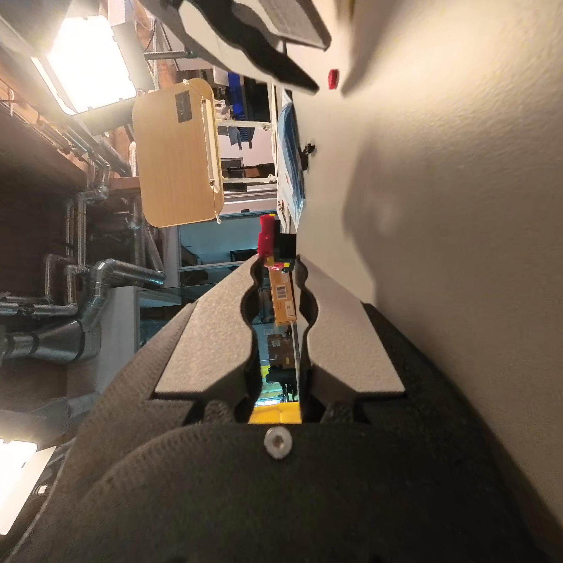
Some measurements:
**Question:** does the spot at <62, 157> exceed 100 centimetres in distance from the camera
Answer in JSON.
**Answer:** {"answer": true}

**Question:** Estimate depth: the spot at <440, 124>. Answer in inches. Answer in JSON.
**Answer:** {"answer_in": 2.4}

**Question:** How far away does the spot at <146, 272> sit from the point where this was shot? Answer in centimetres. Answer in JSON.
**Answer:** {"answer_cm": 324.3}

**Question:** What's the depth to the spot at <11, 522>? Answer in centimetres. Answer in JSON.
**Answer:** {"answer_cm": 57.3}

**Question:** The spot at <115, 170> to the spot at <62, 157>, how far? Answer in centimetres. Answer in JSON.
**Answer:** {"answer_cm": 58.4}

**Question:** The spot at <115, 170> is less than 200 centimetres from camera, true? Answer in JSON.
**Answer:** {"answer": false}

